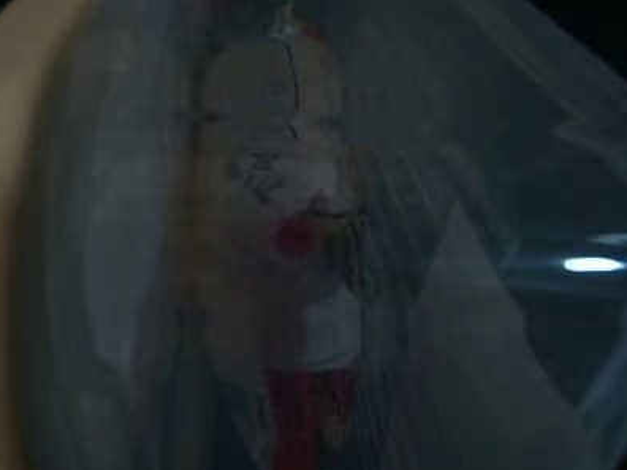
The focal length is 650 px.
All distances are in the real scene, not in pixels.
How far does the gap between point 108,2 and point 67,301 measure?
5.5cm

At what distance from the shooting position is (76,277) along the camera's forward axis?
94mm

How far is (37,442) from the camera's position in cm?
8.5

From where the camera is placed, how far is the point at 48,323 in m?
0.083

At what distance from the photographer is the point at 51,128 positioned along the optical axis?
0.265 ft

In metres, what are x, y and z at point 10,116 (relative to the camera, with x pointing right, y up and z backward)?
(-0.036, 0.014, -0.073)

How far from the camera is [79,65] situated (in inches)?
3.69

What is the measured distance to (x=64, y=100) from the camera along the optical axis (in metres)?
0.086

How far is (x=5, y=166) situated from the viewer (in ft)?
0.230

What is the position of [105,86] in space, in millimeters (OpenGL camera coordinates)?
(-38, 27, -114)

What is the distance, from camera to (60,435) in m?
0.093

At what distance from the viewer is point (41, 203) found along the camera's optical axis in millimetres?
78

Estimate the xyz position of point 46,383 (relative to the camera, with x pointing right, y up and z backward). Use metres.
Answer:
(-0.037, -0.020, -0.086)
